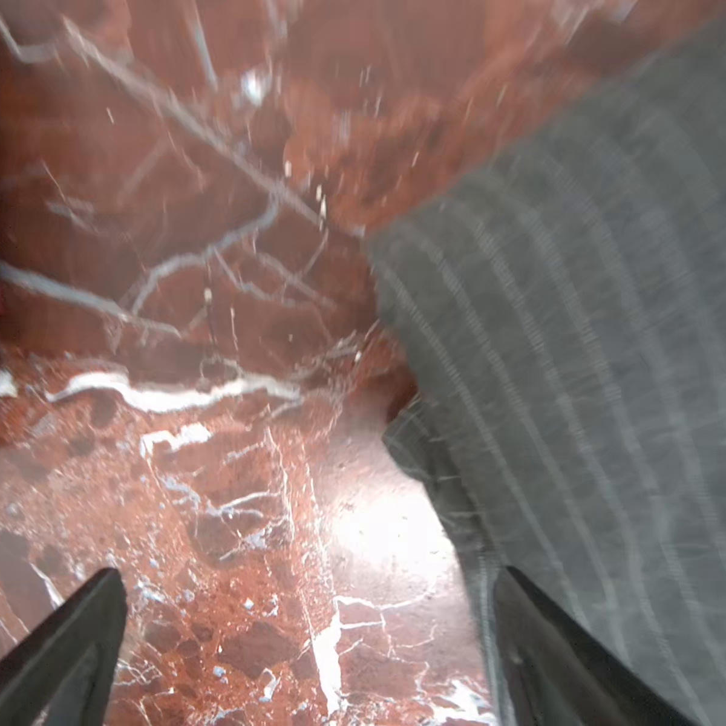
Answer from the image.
Q: With a tolerance of 5 cm, is the gripper pointed at the cloth seen at x=635, y=298? Write 1 for yes and 0 for no.
A: 0
Q: I'd like the distance from the camera to the cloth seen at x=635, y=298. In cm, please. Digits only.
A: 10.2
